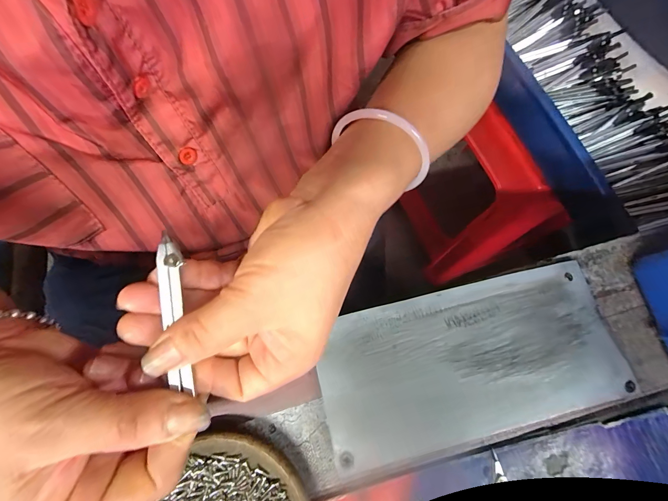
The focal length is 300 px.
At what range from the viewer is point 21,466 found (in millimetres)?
115

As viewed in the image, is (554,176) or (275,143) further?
(554,176)

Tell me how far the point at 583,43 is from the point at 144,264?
23.13 inches

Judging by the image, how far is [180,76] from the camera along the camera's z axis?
6.94 inches

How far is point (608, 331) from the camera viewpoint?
0.21m

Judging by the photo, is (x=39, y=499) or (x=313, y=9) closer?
(x=39, y=499)

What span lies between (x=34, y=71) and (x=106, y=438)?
6.48 inches

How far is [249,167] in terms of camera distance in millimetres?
252

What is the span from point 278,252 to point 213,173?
5.91 inches

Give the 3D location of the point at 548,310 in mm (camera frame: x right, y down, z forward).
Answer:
(149, 42, 207)

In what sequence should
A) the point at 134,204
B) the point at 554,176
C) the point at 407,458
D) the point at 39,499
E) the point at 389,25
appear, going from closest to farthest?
the point at 39,499 → the point at 389,25 → the point at 407,458 → the point at 134,204 → the point at 554,176

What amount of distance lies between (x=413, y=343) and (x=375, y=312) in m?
0.03

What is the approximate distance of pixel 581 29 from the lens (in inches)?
15.25

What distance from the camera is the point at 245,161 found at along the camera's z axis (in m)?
0.25

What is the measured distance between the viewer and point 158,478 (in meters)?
0.14

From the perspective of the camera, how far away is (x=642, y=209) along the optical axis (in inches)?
14.28

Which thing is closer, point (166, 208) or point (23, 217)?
point (23, 217)

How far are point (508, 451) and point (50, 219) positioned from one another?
32.8 cm

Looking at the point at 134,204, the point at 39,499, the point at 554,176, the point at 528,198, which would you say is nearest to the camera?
the point at 39,499

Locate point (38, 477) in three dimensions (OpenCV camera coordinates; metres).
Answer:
(-0.119, 0.091, 0.119)

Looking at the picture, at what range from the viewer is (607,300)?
21.5 cm

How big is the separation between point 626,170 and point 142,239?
523 millimetres

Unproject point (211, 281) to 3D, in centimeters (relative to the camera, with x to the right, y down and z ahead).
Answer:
(-6.7, 1.7, 16.1)
